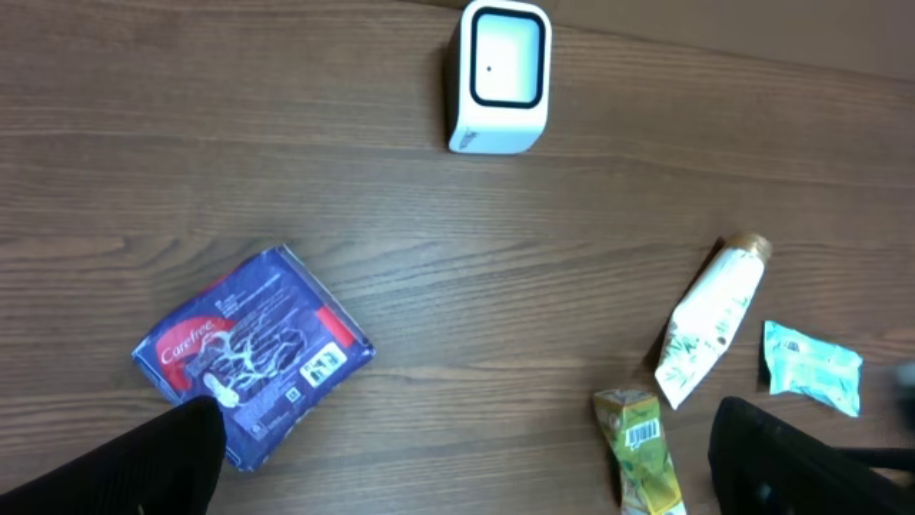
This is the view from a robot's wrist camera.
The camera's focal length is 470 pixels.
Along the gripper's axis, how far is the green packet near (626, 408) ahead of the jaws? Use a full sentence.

The forward distance from the fingertips along the gripper's axis to the green packet near (626, 408) is 25.7 cm.

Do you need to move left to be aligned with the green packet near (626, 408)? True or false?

false

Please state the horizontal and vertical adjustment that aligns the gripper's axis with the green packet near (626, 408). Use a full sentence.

In the gripper frame, pointing the fingers straight at the green packet near (626, 408) calls for a shift of 15.6 cm right and 24.4 cm down.

